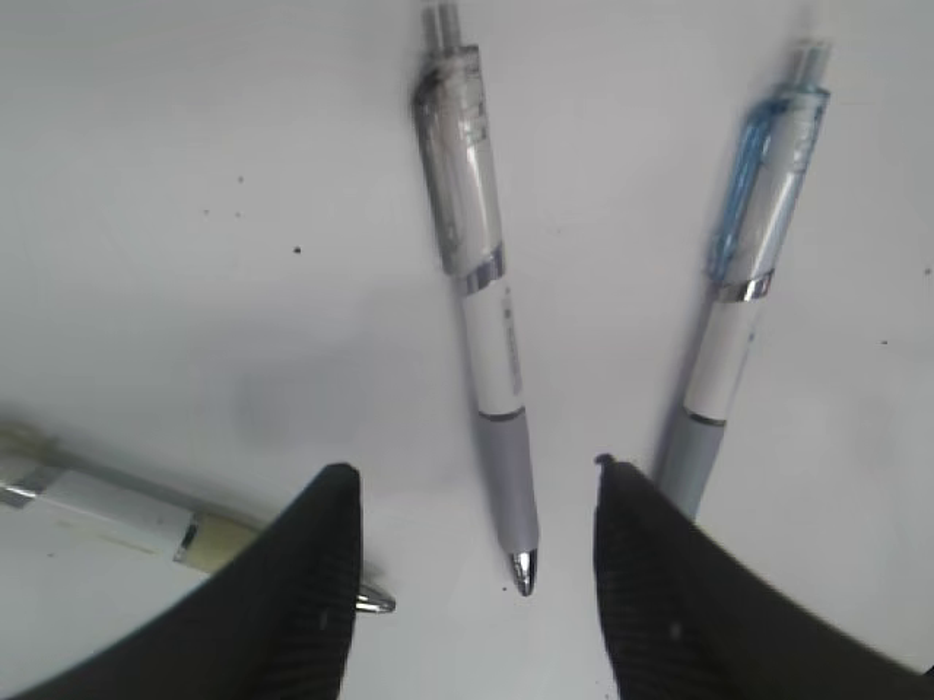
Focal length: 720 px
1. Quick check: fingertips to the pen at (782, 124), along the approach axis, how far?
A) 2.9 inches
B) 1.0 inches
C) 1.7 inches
A)
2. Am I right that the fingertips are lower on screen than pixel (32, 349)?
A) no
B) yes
B)
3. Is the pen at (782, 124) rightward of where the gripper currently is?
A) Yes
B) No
A)
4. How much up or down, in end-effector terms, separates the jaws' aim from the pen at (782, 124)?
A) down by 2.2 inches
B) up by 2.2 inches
B)
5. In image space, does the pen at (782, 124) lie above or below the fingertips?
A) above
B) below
A)
